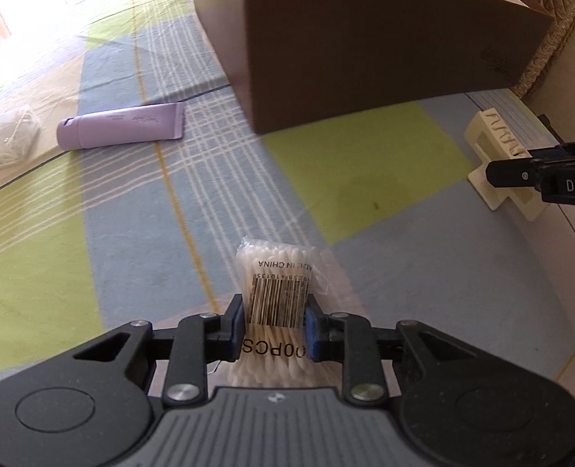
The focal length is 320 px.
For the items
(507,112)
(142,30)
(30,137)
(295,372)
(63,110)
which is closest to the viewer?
(295,372)

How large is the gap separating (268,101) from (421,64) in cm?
13.3

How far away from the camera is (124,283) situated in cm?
17.6

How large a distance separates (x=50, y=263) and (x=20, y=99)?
0.844 ft

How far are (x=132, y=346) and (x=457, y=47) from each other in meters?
0.294

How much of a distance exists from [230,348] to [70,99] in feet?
1.027

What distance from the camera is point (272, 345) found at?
13.6 cm

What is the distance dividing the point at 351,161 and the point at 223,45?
0.468 ft

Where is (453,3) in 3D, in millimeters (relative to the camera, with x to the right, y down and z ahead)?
(121, -163, 157)

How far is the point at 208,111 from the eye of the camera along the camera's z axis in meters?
0.243

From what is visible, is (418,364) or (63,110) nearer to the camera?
(418,364)

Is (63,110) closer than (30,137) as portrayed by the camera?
No

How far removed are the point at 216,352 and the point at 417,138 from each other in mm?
223

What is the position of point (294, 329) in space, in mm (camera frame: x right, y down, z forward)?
(4, 44, 139)

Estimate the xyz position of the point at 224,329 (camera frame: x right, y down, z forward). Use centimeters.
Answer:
(-2.2, 3.4, 10.5)

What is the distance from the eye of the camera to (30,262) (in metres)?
0.177

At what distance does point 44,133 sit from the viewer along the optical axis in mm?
231

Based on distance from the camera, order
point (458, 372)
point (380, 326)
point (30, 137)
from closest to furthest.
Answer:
point (458, 372) → point (380, 326) → point (30, 137)

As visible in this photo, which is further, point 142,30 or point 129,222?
point 142,30

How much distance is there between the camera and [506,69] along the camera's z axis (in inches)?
9.89

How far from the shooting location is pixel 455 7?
161 mm

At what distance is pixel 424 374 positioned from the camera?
6.6 centimetres

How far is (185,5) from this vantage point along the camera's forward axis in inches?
13.26
